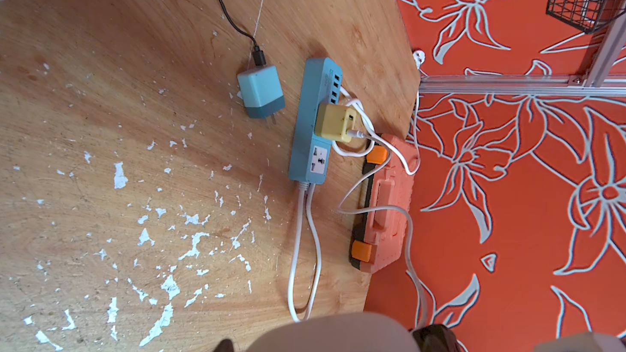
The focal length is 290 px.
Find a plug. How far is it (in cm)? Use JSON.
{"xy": [335, 116], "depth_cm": 36.6}
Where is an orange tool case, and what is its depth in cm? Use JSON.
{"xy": [378, 233], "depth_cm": 58.5}
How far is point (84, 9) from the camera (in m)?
0.193
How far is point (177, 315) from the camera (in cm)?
29.0
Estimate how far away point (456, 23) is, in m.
0.671
